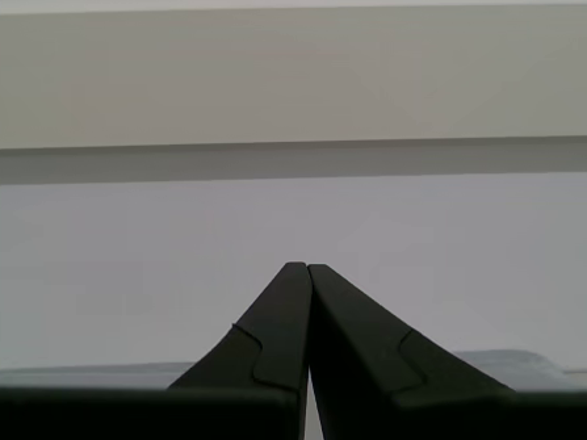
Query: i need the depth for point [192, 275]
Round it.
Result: 55 cm
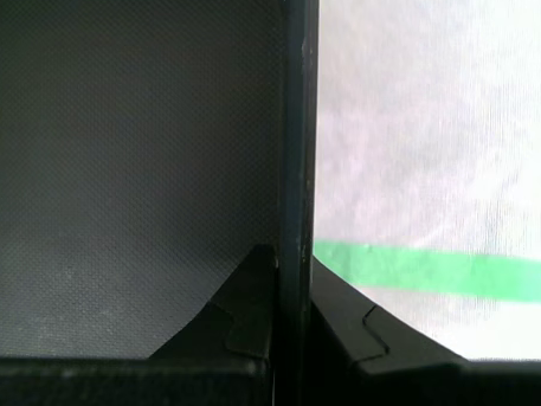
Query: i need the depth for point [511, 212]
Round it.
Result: 21 cm
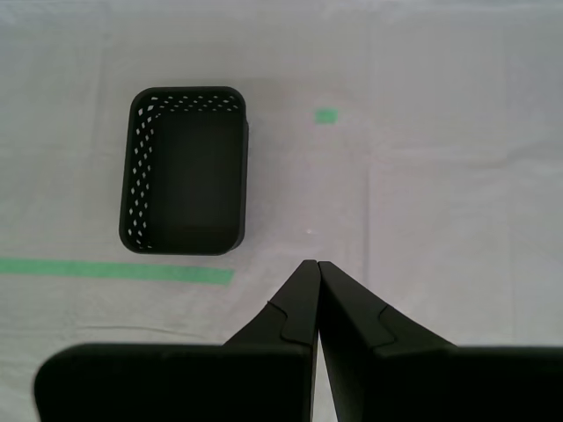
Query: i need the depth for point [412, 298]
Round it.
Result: 40 cm
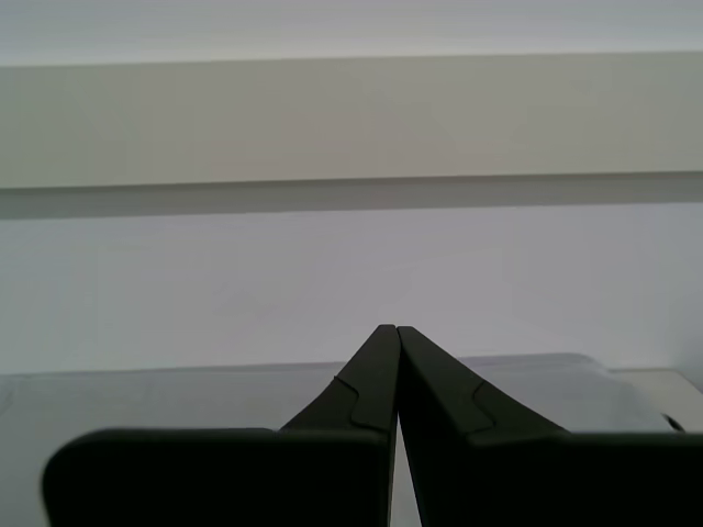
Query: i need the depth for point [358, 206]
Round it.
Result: 50 cm
